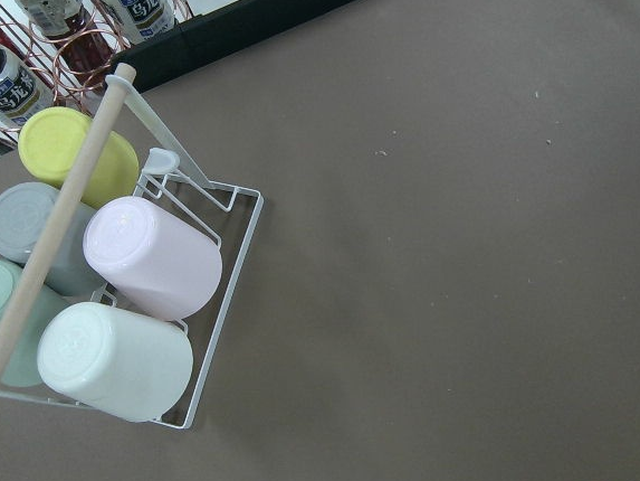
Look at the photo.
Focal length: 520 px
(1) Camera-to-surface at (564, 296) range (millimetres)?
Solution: 446 mm
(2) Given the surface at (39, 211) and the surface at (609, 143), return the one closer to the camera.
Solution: the surface at (39, 211)
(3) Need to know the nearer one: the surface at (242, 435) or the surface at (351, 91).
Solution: the surface at (242, 435)
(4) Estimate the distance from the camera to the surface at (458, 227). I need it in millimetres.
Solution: 482 mm
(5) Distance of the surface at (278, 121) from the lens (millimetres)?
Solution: 553 mm
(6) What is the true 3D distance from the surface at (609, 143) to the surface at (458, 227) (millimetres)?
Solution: 167 mm
